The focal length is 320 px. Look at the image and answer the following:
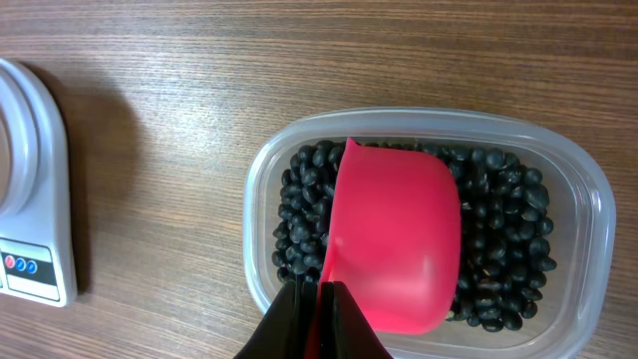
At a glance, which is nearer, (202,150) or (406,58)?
(406,58)

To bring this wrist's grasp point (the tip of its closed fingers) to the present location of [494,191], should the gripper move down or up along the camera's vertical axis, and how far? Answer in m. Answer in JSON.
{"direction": "up", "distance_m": 0.028}

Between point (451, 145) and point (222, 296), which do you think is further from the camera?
point (222, 296)

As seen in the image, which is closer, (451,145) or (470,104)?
(451,145)

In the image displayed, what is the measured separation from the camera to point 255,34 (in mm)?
231

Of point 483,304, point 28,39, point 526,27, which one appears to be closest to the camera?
point 483,304

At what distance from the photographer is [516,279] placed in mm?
156

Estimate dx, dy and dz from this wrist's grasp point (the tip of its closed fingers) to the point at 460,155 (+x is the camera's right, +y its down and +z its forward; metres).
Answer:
(0.072, -0.047, 0.066)

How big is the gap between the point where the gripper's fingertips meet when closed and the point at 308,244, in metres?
0.070

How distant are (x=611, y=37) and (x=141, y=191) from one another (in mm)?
338

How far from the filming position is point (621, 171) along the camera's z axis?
0.183 m

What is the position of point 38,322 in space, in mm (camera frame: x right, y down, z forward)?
(-282, 146, 326)

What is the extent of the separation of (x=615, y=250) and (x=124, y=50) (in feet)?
1.218

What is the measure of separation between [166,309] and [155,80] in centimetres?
19.4

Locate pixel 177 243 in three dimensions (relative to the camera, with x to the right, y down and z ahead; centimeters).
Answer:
(-11.5, 5.4, 26.9)

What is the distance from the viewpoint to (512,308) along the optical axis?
156 mm

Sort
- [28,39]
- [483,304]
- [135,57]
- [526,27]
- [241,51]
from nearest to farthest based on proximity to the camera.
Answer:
1. [483,304]
2. [526,27]
3. [241,51]
4. [135,57]
5. [28,39]

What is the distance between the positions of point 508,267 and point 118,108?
303mm

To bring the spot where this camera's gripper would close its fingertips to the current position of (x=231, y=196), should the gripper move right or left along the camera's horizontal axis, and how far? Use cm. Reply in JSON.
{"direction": "left", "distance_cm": 6.5}

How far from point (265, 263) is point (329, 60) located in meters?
0.139

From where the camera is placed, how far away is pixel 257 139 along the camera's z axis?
0.786 ft

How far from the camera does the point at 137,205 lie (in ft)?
0.905

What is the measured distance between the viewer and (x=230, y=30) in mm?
235

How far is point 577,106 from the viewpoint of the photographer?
185mm

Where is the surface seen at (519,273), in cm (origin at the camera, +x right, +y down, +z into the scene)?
(9.9, 4.6, 15.5)

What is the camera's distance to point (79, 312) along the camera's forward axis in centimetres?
30.9

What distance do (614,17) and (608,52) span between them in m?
0.018
